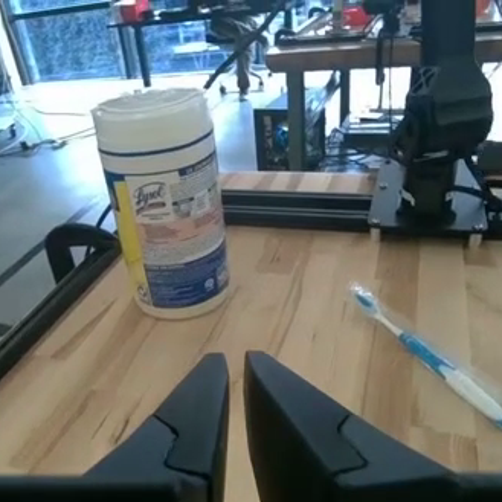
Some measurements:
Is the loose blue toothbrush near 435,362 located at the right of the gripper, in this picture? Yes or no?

yes

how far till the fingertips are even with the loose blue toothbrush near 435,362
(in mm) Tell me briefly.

About 260 millimeters.

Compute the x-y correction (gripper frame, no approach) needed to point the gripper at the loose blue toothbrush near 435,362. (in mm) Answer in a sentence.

Move the gripper 187 millimeters right and 146 millimeters down.

